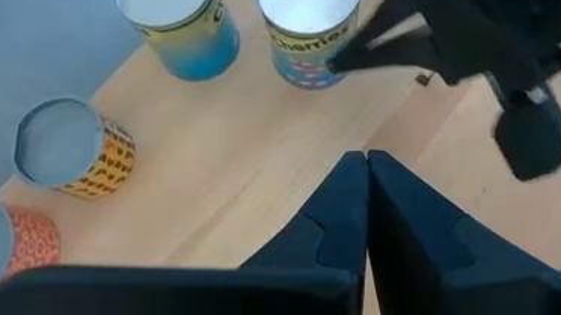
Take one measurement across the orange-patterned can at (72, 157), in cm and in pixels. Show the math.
True size: about 5.9 cm
Opposite edges: (64, 191), (86, 105)
Apparent size = sqrt((86 - 64)^2 + (191 - 105)^2) = 89 px
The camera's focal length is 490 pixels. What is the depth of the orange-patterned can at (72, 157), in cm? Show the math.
Distance from the camera = focal length * true size / apparent size = 490 * 5.9 / 89 = 32.5 cm
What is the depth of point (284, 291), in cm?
3.5
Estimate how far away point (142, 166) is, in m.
0.376
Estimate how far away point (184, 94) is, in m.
0.395
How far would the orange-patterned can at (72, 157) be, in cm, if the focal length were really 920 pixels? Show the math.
Distance from the camera = focal length * true size / apparent size = 920 * 5.9 / 89 = 61.0 cm
